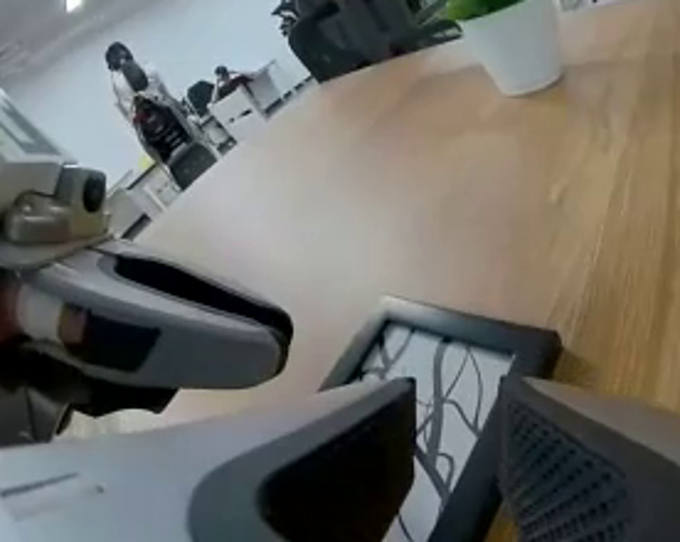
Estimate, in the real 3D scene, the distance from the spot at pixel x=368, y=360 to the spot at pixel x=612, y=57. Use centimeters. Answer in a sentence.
From the spot at pixel x=368, y=360 to the spot at pixel x=612, y=57 it is 38.5 cm.
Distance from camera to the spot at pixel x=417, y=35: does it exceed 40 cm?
Yes.
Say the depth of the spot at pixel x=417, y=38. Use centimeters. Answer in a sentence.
The camera is separated from the spot at pixel x=417, y=38 by 84.5 cm.
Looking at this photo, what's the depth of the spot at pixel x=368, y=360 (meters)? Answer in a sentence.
The spot at pixel x=368, y=360 lies at roughly 0.214 m from the camera.
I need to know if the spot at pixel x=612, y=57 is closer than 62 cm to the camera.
Yes.
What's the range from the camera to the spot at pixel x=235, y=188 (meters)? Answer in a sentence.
The spot at pixel x=235, y=188 has a depth from the camera of 0.701 m.
